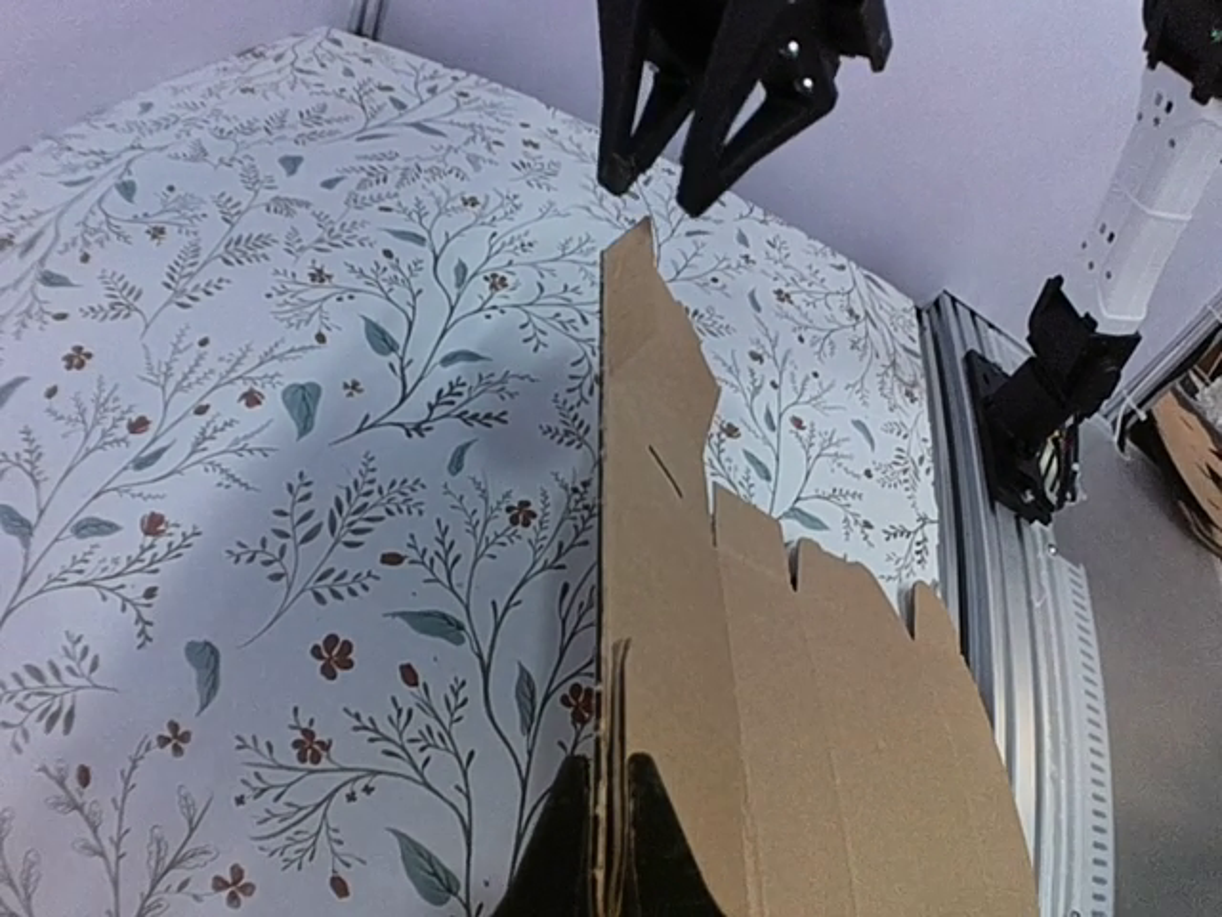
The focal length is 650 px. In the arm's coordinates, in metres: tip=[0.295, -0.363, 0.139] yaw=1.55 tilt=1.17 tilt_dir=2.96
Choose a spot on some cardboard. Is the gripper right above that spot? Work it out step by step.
Cardboard: at (816, 736)
Spot straight below the gripper: (469, 848)
Gap right in the picture ≈ 0.135 m
Gap up in the picture ≈ 0.047 m
Picture right, in the arm's axes = (cos(yaw), sin(yaw)) = (cos(1.55), sin(1.55)) = (0.021, 1.000)
Picture up, in the arm's axes = (-sin(yaw), cos(yaw)) = (-1.000, 0.021)
Move = gap right × picture right + gap up × picture up = 0.135 × (0.021, 1.000) + 0.047 × (-1.000, 0.021) = (-0.044, 0.136) m
Goal = tip + move = (0.295, -0.363) + (-0.044, 0.136) = (0.251, -0.227) m
Length of the move = √((-0.044)² + 0.136²) = 0.143 m
Lined up (within 0.02 m)? 0.143 ≥ 0.02, so no
